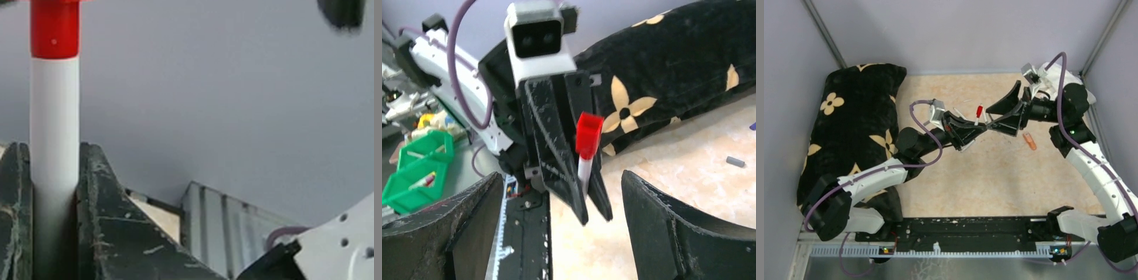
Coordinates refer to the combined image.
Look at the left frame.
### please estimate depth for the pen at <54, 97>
11.0 centimetres

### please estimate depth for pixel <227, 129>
79.4 centimetres

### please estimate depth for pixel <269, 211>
85.1 centimetres

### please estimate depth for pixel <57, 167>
11.2 centimetres

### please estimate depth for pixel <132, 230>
9.5 centimetres

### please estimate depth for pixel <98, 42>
73.4 centimetres

